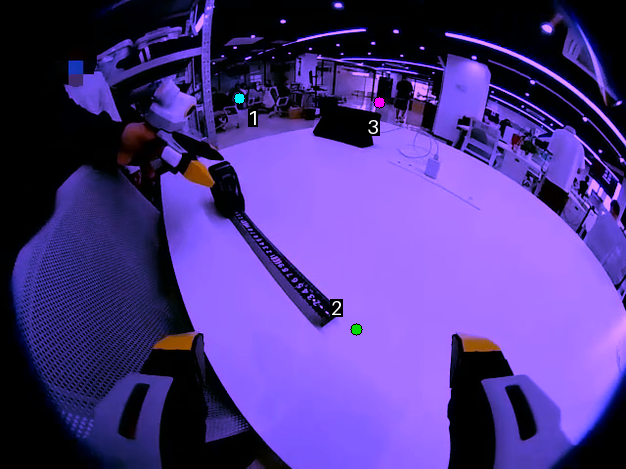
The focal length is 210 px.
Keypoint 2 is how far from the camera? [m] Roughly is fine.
0.2 m
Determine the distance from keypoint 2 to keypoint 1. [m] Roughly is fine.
5.2 m
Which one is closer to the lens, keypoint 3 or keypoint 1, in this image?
keypoint 1
